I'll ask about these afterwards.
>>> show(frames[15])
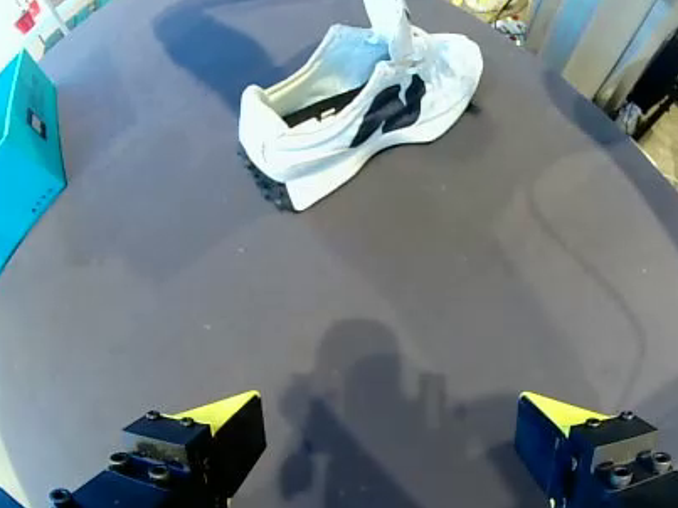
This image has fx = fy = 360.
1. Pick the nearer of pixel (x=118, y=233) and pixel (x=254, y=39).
Pixel (x=118, y=233)
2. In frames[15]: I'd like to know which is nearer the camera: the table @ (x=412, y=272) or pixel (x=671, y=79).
The table @ (x=412, y=272)
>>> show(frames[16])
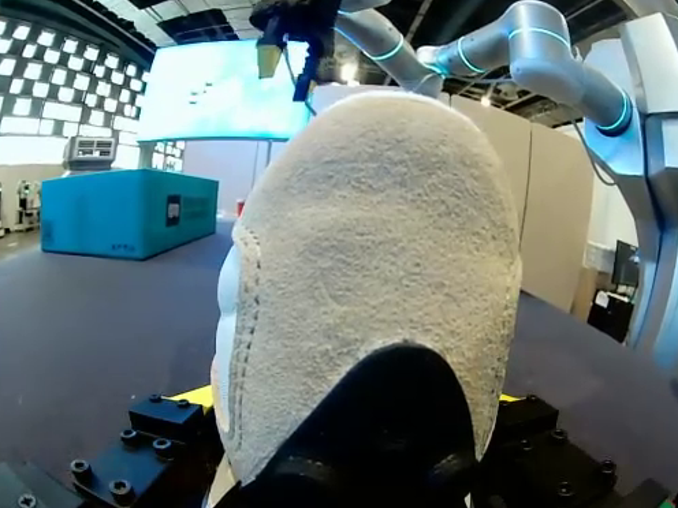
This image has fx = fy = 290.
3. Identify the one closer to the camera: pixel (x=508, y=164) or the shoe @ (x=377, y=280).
The shoe @ (x=377, y=280)
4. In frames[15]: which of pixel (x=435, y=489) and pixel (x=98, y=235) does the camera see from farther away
Pixel (x=98, y=235)
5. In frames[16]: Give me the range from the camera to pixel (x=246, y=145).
Approximately 229.1 cm
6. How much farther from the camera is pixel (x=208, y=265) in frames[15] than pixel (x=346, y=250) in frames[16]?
28.0 cm
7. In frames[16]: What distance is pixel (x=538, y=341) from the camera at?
Approximately 22.7 cm
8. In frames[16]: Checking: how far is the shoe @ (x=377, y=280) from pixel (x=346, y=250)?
Approximately 0.8 cm
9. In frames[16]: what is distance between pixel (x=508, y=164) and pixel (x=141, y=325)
Approximately 258.4 cm
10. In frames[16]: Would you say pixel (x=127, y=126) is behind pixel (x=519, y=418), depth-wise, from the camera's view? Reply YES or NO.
YES
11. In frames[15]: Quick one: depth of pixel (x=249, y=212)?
Approximately 35.0 cm
